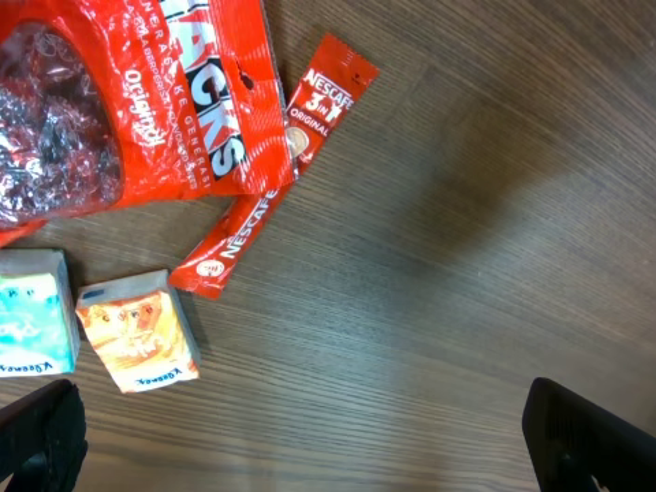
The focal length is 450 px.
> Which half of a mirrored copy of this photo contains the red snack bag at (59, 107), left or right?
Right
> For someone behind the camera facing the same way, is the teal tissue pack on their right-hand side?
No
